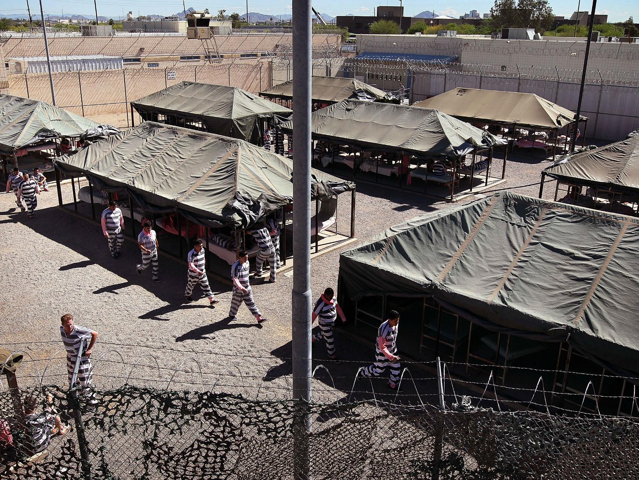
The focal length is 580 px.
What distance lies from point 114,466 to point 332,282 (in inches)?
272

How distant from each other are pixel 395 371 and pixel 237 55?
47291mm

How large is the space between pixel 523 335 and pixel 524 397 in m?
1.06

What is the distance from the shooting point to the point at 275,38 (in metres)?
54.4

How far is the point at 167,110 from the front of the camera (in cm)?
2790

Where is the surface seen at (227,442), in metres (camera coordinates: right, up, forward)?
(-0.82, -1.82, 5.23)

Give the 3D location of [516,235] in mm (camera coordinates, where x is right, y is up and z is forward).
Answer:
(3463, 80, 10275)

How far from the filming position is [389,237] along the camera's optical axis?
10.7 metres

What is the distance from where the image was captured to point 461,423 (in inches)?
208

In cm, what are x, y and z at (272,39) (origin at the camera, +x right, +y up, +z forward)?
(-434, 1868, 5420)

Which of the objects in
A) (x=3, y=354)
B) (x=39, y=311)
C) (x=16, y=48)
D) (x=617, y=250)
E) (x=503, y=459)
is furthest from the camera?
(x=16, y=48)

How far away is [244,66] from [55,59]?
1292cm

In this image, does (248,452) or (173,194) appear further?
(173,194)

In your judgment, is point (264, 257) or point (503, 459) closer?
point (503, 459)

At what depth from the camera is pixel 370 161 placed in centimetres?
2221

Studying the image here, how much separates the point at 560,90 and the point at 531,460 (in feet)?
97.4

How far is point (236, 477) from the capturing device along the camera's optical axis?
18.7ft

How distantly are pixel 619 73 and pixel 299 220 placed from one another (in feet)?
117

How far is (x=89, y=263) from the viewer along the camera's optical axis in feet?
45.9

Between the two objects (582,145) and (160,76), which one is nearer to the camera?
(582,145)

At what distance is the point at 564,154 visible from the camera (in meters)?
25.6

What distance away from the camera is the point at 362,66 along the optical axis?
44611 mm

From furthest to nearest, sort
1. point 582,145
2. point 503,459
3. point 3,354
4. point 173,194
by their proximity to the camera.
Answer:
1. point 582,145
2. point 173,194
3. point 3,354
4. point 503,459
